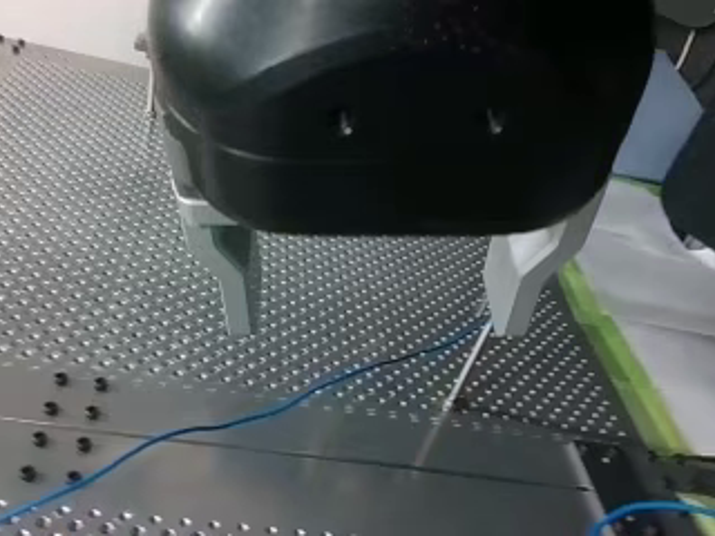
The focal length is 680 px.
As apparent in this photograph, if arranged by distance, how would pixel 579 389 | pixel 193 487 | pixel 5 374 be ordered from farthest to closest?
pixel 579 389, pixel 5 374, pixel 193 487

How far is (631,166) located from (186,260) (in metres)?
0.898

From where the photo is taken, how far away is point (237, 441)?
52.5 cm

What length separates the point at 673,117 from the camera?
4.168ft

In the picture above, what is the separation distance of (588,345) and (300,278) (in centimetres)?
33.0

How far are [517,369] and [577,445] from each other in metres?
0.101

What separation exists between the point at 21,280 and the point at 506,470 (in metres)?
0.461

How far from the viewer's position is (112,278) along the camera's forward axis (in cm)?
64.0

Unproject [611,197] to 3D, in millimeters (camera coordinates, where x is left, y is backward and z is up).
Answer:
(-422, -1163, 117)

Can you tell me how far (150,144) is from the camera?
86.9 centimetres

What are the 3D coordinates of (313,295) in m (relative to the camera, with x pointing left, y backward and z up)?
(0.045, -0.704, -0.029)

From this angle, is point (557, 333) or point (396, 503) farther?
point (557, 333)

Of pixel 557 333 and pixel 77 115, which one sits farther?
pixel 77 115

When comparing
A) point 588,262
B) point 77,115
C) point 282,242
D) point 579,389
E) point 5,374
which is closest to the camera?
point 5,374

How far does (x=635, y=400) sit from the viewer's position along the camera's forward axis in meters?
0.708

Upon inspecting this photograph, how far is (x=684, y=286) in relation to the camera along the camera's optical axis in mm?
971

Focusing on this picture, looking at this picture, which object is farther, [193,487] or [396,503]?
[396,503]

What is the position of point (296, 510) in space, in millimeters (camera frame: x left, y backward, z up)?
(45, -488, -177)

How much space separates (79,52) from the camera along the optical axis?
1042 mm

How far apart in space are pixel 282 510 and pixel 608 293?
56.7 cm

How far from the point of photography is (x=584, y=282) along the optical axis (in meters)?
0.881

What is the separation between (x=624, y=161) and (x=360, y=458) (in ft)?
3.058

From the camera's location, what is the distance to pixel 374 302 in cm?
72.5
